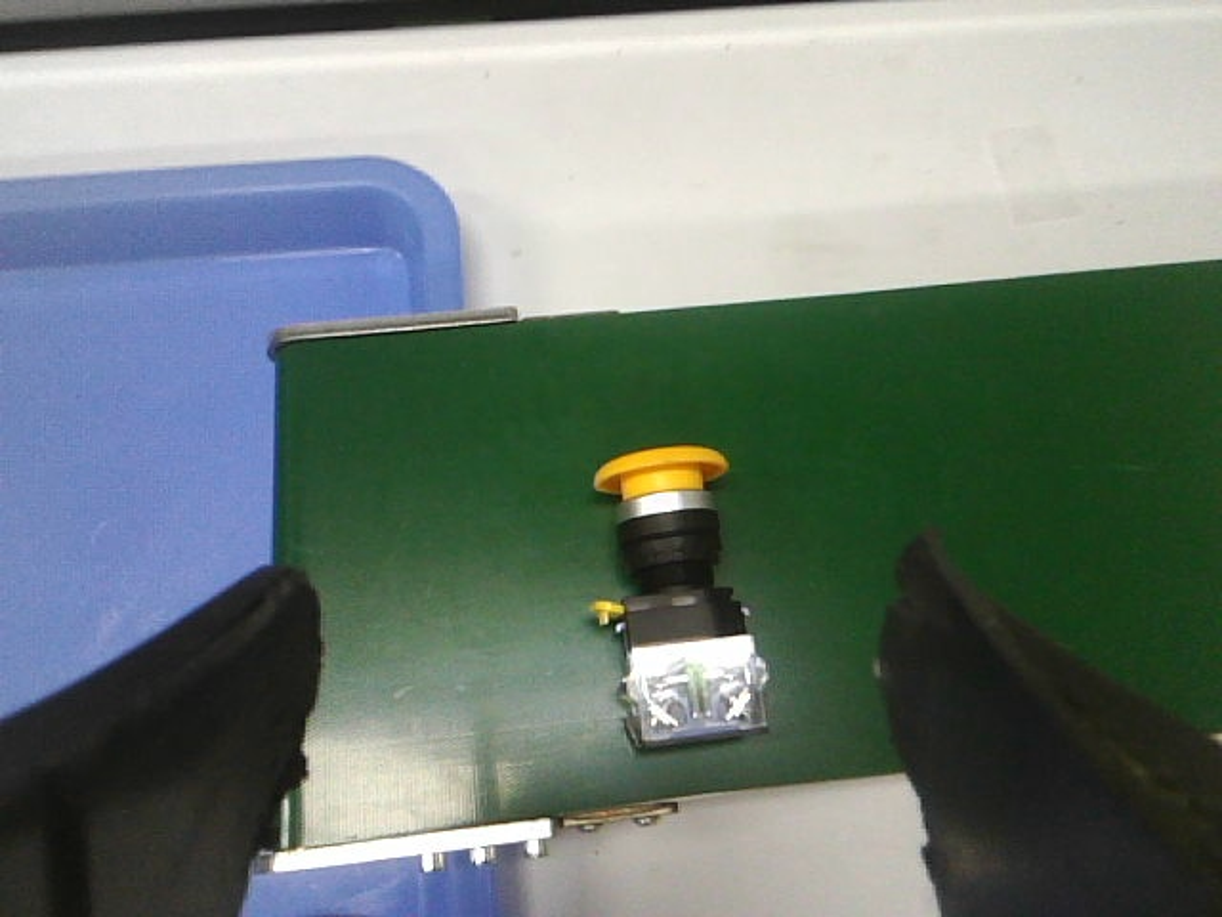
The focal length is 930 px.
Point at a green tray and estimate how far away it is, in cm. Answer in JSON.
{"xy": [1037, 419], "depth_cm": 29.4}
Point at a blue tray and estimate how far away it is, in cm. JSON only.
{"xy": [149, 281], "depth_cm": 37.3}
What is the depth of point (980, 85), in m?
0.429
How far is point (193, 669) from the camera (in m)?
0.087
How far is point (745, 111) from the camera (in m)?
0.420
